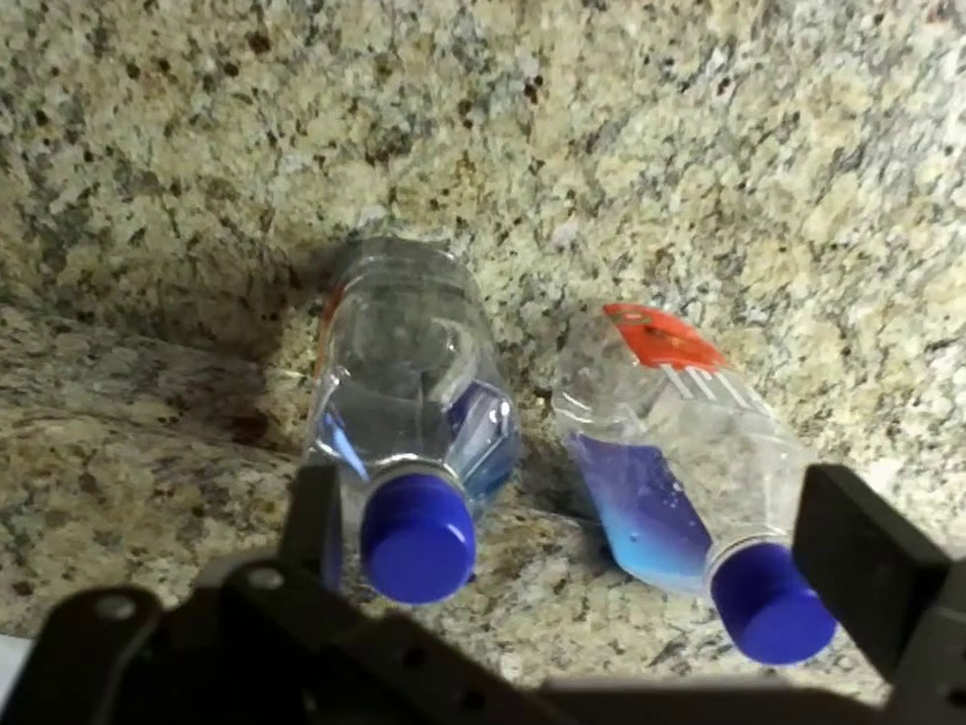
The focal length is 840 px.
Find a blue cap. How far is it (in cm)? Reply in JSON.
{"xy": [419, 522], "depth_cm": 20.6}
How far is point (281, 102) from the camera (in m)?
0.33
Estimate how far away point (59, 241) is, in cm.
35.3
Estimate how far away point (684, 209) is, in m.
0.36
